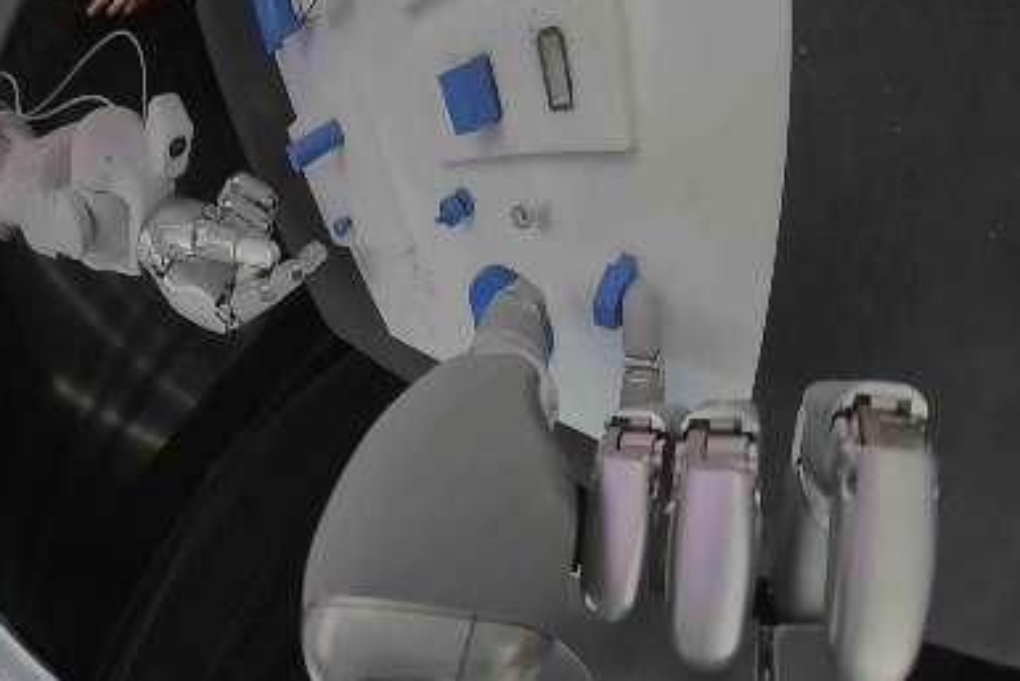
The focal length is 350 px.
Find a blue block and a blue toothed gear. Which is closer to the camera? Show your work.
Blue block: pixel (470, 96), depth: about 11.9 cm
Blue toothed gear: pixel (488, 282), depth: about 20.4 cm
Compare the depths: 11.9 < 20.4
Answer: blue block
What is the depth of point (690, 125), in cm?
10.4
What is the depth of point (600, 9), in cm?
9.0
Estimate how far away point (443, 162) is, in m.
0.174
